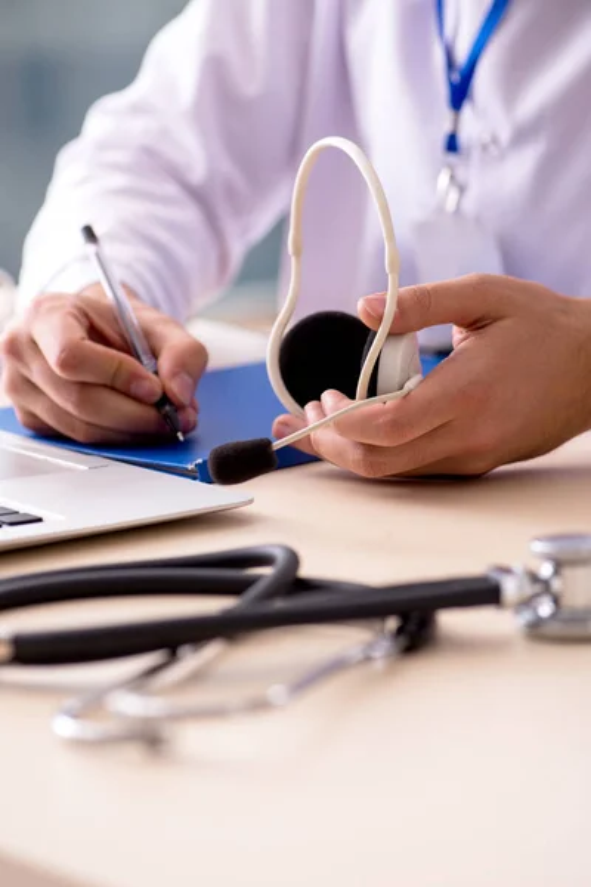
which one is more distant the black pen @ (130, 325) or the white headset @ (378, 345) The black pen.
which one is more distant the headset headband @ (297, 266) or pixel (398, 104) Pixel (398, 104).
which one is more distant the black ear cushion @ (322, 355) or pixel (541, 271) Pixel (541, 271).
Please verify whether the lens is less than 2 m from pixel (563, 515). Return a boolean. True
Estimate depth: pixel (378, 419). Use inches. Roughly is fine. 44 in.
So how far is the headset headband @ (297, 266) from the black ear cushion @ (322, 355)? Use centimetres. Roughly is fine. 8 cm.
